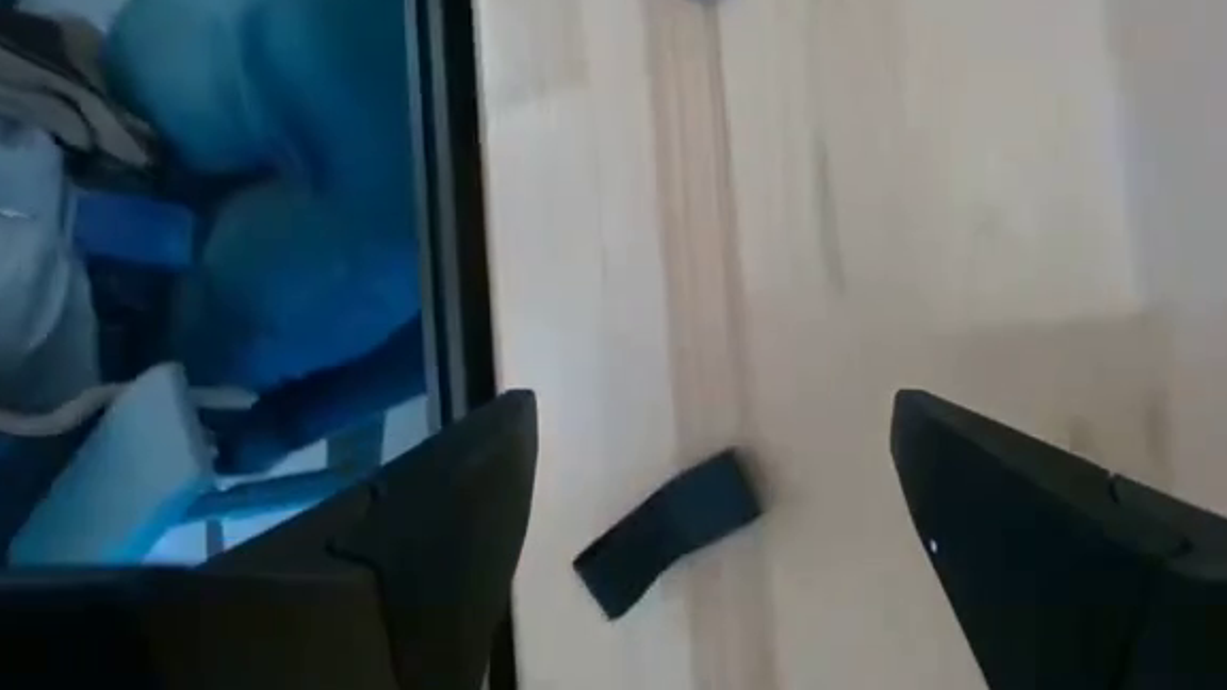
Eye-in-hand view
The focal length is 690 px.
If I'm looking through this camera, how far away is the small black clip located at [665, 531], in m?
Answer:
0.19 m
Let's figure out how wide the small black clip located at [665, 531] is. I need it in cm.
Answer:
2 cm
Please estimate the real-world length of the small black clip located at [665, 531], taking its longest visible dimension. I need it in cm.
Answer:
6 cm
